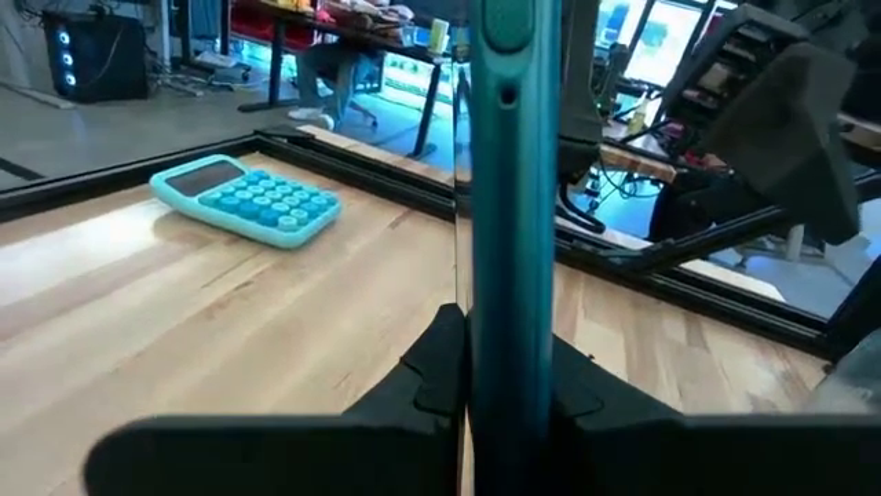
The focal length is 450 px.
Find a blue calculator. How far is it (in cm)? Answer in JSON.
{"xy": [262, 205], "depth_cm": 42.5}
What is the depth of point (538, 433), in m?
0.07
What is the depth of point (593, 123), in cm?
49.2
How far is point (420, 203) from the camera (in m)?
0.57
